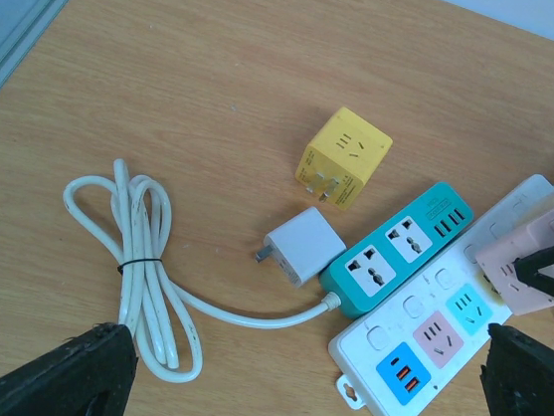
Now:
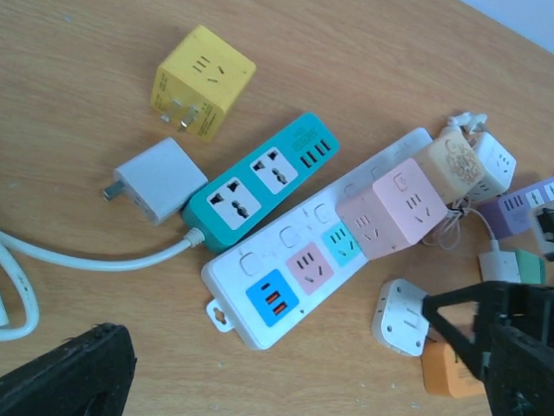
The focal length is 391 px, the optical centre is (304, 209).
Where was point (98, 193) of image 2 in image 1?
[251, 255]
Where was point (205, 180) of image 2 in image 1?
[343, 247]
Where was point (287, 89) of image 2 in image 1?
[418, 158]
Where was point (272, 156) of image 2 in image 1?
[406, 225]
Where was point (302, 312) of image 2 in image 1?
[436, 388]
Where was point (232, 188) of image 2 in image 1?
[368, 256]
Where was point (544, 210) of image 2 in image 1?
out of view
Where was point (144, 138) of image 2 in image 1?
[289, 207]
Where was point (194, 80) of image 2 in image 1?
[338, 155]
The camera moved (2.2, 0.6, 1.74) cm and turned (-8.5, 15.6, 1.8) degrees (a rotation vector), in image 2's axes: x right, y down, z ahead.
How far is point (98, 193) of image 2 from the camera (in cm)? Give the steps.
Match in image 1: (251, 255)
Lens distortion: small
Without the rotation = (251, 255) rotated by (8.5, -15.6, -1.8) degrees = (137, 201)
Parallax in x = 137 - 98 = 39 px
Pixels from centre = 137 - 304 = -167 px
Depth = (focal length * move right - pixels from centre * move ahead) / parallax = (391 * 2.2 - (-167) * 1.74) / 39 = (860.2 - (-290.58)) / 39 = 1150.78 / 39 = 29.5 cm
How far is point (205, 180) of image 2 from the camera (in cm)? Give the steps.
Match in image 1: (343, 247)
Lens distortion: small
Without the rotation = (343, 247) rotated by (8.5, -15.6, -1.8) degrees = (236, 189)
Parallax in x = 236 - 205 = 31 px
Pixels from centre = 236 - 304 = -68 px
Depth = (focal length * move right - pixels from centre * move ahead) / parallax = (391 * 2.2 - (-68) * 1.74) / 31 = (860.2 - (-118.32)) / 31 = 978.52 / 31 = 31.6 cm
